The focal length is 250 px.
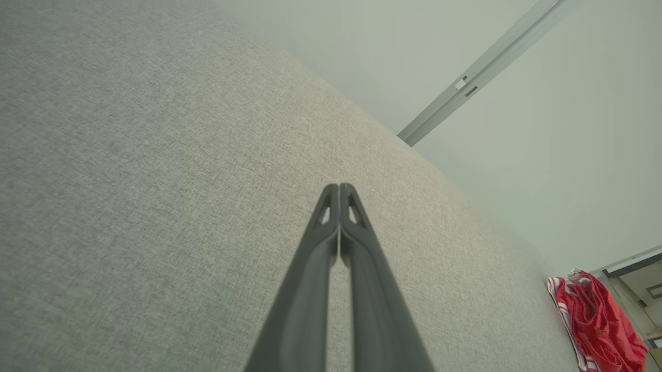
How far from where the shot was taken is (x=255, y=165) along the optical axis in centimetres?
20.7

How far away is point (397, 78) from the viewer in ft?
2.210

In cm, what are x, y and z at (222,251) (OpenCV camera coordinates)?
(-6.8, 4.5, 15.7)

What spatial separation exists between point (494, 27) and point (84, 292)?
0.768 metres

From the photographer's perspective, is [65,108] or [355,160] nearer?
[65,108]

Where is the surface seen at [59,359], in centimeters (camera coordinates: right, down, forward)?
(-11.2, 7.4, 9.4)

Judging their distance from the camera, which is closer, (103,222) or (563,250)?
(103,222)

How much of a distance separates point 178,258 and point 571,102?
2.934 ft

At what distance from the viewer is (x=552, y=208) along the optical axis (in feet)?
2.770

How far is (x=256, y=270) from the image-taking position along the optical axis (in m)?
0.163

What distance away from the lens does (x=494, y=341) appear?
0.857ft

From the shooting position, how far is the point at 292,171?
8.99 inches

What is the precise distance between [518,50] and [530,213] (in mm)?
573

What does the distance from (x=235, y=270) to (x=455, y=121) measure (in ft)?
2.448

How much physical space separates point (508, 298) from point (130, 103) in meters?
0.462

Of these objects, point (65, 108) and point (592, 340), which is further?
point (592, 340)

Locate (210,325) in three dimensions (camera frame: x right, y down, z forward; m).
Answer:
(-0.066, 0.079, 0.135)

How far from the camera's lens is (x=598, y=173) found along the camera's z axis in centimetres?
73.6

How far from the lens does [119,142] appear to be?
0.507ft

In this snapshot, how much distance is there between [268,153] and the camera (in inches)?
8.79

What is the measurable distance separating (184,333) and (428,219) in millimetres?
278

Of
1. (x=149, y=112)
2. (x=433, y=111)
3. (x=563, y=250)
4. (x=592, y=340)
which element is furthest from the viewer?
(x=563, y=250)

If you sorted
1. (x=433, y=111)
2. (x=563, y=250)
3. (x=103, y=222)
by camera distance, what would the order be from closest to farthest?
(x=103, y=222), (x=433, y=111), (x=563, y=250)
